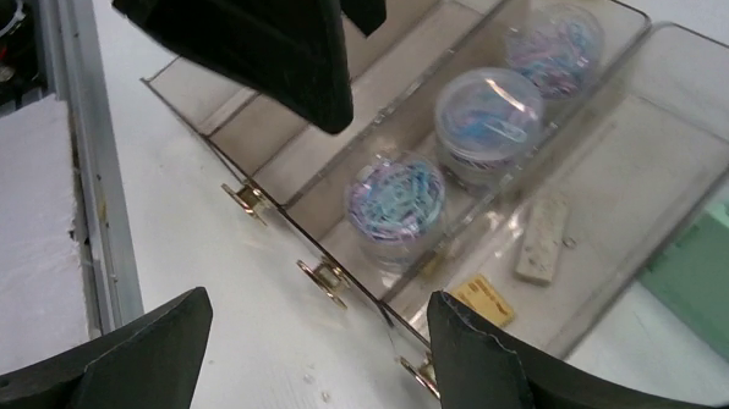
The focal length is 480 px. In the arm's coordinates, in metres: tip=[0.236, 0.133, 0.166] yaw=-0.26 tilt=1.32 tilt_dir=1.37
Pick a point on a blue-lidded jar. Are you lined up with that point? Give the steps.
Blue-lidded jar: at (491, 108)
Going straight down, the gripper lands at: (382, 381)
Gap right in the picture ≈ 0.075 m
Gap up in the picture ≈ 0.142 m
Picture right, in the arm's axes = (cos(yaw), sin(yaw)) = (cos(-0.26), sin(-0.26)) = (0.966, -0.257)
Picture up, in the arm's axes = (-sin(yaw), cos(yaw)) = (0.257, 0.966)
Move = gap right · picture right + gap up · picture up = 0.075 · (0.966, -0.257) + 0.142 · (0.257, 0.966) = (0.109, 0.118) m
Target = tip + move = (0.236, 0.133) + (0.109, 0.118) = (0.345, 0.251) m
Length of the move = √(0.109² + 0.118²) = 0.161 m
Lined up (within 0.02 m)? 0.161 ≥ 0.02, so no
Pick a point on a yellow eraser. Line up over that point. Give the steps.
Yellow eraser: at (477, 294)
Going straight down, the gripper lands at: (382, 381)
Gap right in the picture ≈ 0.059 m
Gap up in the picture ≈ 0.045 m
Picture right, in the arm's axes = (cos(yaw), sin(yaw)) = (cos(-0.26), sin(-0.26)) = (0.966, -0.257)
Picture up, in the arm's axes = (-sin(yaw), cos(yaw)) = (0.257, 0.966)
Move = gap right · picture right + gap up · picture up = 0.059 · (0.966, -0.257) + 0.045 · (0.257, 0.966) = (0.069, 0.028) m
Target = tip + move = (0.236, 0.133) + (0.069, 0.028) = (0.305, 0.161) m
Length of the move = √(0.069² + 0.028²) = 0.074 m
Lined up before the move (within 0.02 m)? 0.074 ≥ 0.02, so no
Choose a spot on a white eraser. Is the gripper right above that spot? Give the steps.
White eraser: at (542, 239)
Going straight down, the gripper lands at: (382, 381)
Gap right in the picture ≈ 0.099 m
Gap up in the picture ≈ 0.076 m
Picture right, in the arm's axes = (cos(yaw), sin(yaw)) = (cos(-0.26), sin(-0.26)) = (0.966, -0.257)
Picture up, in the arm's axes = (-sin(yaw), cos(yaw)) = (0.257, 0.966)
Move = gap right · picture right + gap up · picture up = 0.099 · (0.966, -0.257) + 0.076 · (0.257, 0.966) = (0.115, 0.048) m
Target = tip + move = (0.236, 0.133) + (0.115, 0.048) = (0.351, 0.181) m
Length of the move = √(0.115² + 0.048²) = 0.125 m
Lined up (within 0.02 m)? 0.125 ≥ 0.02, so no
